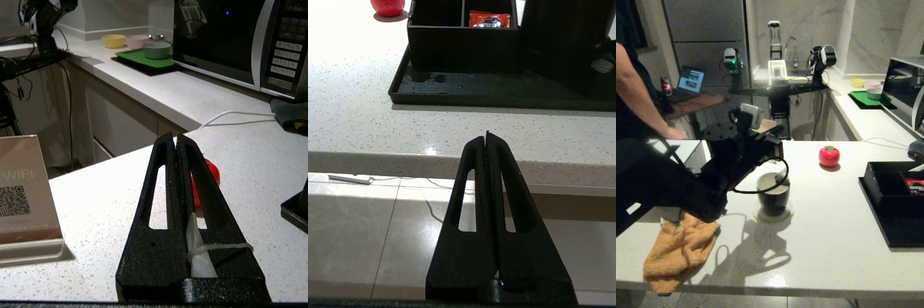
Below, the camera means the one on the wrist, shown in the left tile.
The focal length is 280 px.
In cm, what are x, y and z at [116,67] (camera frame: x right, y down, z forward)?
(-13.9, -31.6, 101.9)

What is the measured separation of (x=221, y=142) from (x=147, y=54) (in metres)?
0.61

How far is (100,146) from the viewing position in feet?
4.31

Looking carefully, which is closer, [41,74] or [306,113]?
[306,113]

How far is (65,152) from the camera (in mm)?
1737

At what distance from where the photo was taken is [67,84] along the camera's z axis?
1396 mm

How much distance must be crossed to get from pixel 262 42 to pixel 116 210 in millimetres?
526

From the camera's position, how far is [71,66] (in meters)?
1.29

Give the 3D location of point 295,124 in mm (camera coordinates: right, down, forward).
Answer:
(299, -63, 591)

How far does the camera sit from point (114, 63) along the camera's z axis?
1.06 m

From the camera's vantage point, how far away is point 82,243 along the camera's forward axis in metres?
0.35

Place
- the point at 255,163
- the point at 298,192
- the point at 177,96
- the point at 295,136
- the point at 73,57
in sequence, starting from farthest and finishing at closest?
the point at 73,57, the point at 177,96, the point at 295,136, the point at 255,163, the point at 298,192

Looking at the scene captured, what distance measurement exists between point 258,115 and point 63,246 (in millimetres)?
523

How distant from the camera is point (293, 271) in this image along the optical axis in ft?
1.04

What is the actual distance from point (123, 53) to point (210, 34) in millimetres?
378

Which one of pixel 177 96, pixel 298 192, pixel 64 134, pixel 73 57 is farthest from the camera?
pixel 64 134

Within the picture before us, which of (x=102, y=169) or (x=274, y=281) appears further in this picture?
(x=102, y=169)

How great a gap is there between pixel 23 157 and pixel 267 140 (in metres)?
0.46

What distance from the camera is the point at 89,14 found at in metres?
1.38

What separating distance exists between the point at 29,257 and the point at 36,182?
9.9 centimetres

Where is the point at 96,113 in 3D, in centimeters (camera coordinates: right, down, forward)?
(-25.2, -17.6, 121.8)

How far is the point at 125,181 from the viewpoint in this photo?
0.45m

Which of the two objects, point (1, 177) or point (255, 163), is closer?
point (1, 177)
